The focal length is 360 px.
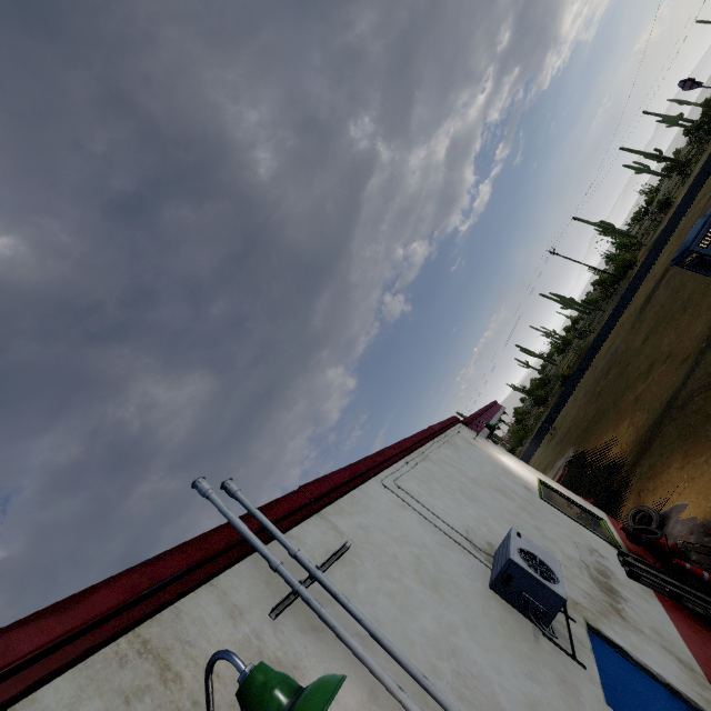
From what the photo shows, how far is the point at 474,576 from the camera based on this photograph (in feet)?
11.6

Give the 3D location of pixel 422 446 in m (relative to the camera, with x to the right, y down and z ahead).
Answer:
(1.24, 1.66, 6.54)

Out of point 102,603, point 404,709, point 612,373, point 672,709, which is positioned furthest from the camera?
point 612,373

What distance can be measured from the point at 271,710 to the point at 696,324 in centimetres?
1729

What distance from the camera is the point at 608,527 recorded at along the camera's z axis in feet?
25.2

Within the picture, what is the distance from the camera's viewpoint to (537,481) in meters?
8.40

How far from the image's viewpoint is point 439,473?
18.6 ft

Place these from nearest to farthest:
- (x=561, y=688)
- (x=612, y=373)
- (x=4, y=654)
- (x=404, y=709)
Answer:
1. (x=4, y=654)
2. (x=404, y=709)
3. (x=561, y=688)
4. (x=612, y=373)

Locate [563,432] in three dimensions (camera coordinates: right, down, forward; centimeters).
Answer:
(1358, 503, 2317)

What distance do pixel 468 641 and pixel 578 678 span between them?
1.11m

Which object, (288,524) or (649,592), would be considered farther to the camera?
(649,592)

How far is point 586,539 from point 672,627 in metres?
1.61

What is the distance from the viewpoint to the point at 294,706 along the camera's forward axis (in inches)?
45.9

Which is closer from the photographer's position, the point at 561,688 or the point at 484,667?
the point at 484,667

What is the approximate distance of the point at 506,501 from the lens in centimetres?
603

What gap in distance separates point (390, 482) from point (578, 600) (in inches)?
97.7

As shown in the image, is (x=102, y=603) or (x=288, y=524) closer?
(x=102, y=603)

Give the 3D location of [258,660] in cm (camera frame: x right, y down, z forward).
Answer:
(-51, 159, 185)

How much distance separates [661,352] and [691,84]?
69.3ft

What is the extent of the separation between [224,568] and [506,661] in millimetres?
2242

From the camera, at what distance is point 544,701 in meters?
2.52

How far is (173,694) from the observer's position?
1.56 meters

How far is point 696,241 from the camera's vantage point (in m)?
6.69
